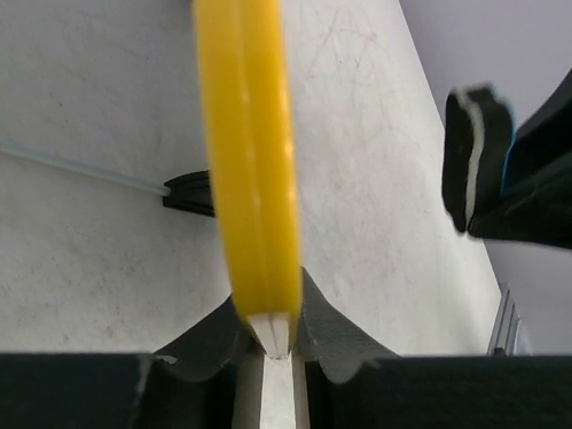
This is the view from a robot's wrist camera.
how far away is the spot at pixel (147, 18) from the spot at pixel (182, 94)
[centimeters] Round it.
5 centimeters
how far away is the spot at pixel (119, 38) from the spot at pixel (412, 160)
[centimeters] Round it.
43 centimeters
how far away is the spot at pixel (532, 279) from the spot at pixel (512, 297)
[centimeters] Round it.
5 centimeters
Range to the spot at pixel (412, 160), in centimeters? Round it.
58 centimeters
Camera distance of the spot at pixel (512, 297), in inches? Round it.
32 inches
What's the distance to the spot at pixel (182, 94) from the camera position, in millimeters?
264 millimeters
